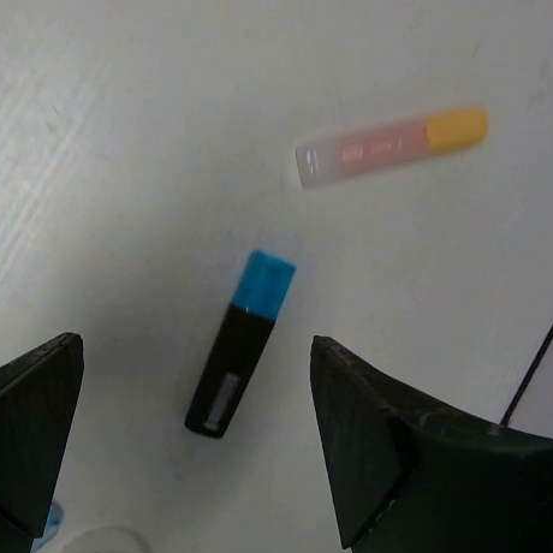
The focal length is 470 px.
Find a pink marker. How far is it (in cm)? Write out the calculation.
Location: (333, 159)
Edges: (388, 125), (397, 162)
Span in pixels = √((397 - 388)² + (162 - 125)²) = 38 px
Real span ≈ 2.2 cm
Depth = focal length × real span / span in pixels = 470 × 2.2 / 38 = 27.2 cm
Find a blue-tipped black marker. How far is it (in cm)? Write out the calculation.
Location: (261, 291)
Edges: (202, 433), (276, 257)
Span in pixels = √((276 - 202)² + (433 - 257)²) = 191 px
Real span ≈ 10.4 cm
Depth = focal length × real span / span in pixels = 470 × 10.4 / 191 = 25.6 cm
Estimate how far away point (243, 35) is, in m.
0.24
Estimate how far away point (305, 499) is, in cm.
29.4
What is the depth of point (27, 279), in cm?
23.3
